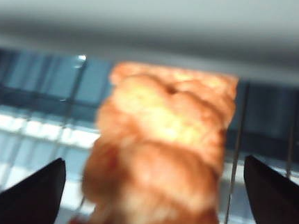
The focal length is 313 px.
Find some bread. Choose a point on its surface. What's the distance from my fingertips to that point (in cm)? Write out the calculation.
Where the fingertips would meet: at (156, 167), depth ≈ 12.3 cm
Bread: at (159, 163), depth ≈ 10.4 cm
Forward = object depth − fingertip depth = 10.4 − 12.3 = -1.9 cm
Right of the fingertips ≈ 0.1 cm
Down from the fingertips ≈ -0.6 cm
Distance = √(forward² + right² + down²) = √((-1.9)² + 0.1² + (-0.6)²) = 2.0 cm
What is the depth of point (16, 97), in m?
0.238
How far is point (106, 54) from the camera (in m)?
0.112
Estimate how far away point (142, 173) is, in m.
0.104
